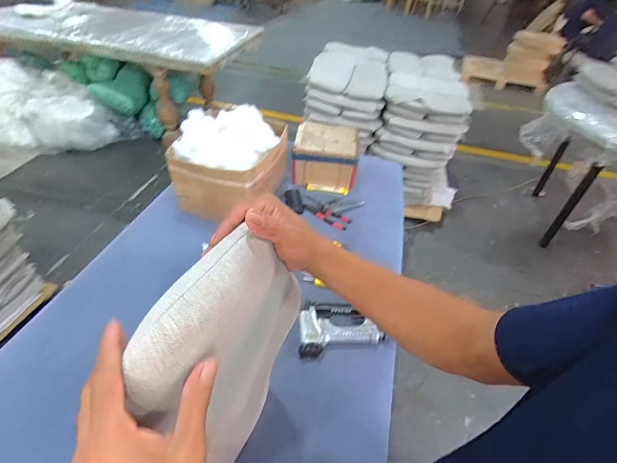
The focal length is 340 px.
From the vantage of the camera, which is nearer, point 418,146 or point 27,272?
point 27,272

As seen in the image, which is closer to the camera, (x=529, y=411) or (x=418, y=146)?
(x=529, y=411)

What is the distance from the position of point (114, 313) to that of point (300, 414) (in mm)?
526

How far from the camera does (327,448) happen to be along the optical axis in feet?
1.969

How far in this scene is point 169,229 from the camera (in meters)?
0.958

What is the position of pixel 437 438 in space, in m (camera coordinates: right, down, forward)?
(0.491, 0.787, 1.299)

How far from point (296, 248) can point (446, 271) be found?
1804 millimetres

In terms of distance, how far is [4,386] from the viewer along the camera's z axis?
67.1 cm

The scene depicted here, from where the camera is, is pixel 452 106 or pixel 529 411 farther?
pixel 452 106

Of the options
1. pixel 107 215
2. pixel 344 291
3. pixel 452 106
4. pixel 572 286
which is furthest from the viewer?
pixel 107 215

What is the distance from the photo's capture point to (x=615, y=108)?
166.1 centimetres

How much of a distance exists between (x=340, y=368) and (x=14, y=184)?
2.380 m

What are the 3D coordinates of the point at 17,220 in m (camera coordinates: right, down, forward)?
(-1.780, -0.067, 2.089)

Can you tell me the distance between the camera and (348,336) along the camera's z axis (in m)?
0.725

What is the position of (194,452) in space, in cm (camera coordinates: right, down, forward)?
(-7.5, 14.7, 22.7)

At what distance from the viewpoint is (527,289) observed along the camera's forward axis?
76.64 inches

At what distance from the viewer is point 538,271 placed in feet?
6.716

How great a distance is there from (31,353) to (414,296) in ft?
2.657

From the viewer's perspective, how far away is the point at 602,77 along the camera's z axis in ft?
5.934

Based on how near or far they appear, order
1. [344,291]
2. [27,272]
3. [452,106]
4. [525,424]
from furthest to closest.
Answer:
[452,106] > [27,272] > [344,291] > [525,424]

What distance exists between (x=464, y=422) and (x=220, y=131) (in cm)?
136.6

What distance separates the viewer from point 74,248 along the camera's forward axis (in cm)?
211.7

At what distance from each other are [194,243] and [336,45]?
206.0cm
